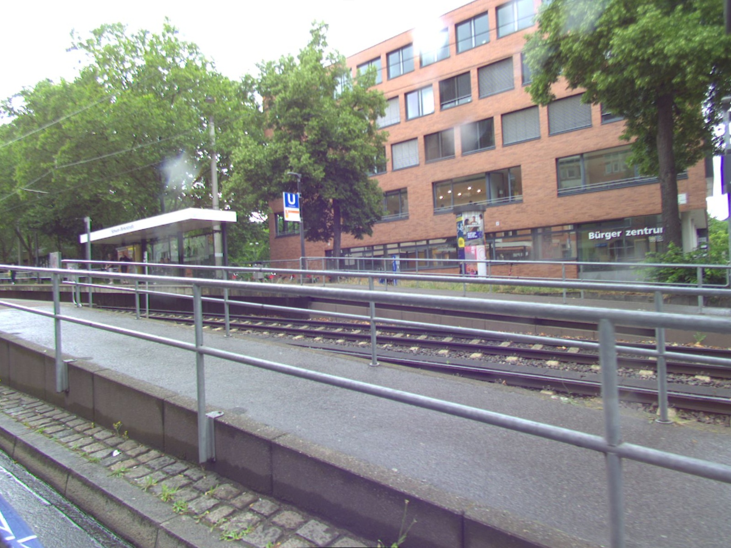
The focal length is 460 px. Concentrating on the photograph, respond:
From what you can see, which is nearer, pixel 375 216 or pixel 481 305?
pixel 481 305

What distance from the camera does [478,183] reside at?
3169 cm

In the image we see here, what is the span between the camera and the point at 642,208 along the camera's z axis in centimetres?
2395

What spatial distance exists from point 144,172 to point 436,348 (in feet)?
85.8

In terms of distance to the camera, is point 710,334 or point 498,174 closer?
point 710,334

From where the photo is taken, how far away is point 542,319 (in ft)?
34.0

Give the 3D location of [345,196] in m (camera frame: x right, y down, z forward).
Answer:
(-1.00, -3.75, 22.56)

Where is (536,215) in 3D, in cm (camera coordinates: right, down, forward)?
(998, -331, 2706)

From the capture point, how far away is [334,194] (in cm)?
2191

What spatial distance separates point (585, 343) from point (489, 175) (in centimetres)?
2177

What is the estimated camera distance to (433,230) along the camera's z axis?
31.1 m

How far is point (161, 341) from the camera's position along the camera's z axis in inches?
222

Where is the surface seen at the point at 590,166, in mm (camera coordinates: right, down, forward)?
(13682, -6331, 28126)

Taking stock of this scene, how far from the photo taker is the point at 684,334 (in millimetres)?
8831

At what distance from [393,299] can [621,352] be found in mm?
5881

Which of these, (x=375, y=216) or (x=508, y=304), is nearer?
(x=508, y=304)

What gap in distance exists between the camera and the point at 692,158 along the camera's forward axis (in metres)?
16.1

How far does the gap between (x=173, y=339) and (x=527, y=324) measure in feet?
25.8

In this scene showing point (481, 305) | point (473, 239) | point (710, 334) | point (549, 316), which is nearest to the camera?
point (710, 334)

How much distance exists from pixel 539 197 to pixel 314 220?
1317cm

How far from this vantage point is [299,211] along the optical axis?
17124 millimetres

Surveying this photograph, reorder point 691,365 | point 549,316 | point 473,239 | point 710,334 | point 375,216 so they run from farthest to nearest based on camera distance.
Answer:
1. point 375,216
2. point 473,239
3. point 549,316
4. point 710,334
5. point 691,365

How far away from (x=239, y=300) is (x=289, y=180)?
20.8ft
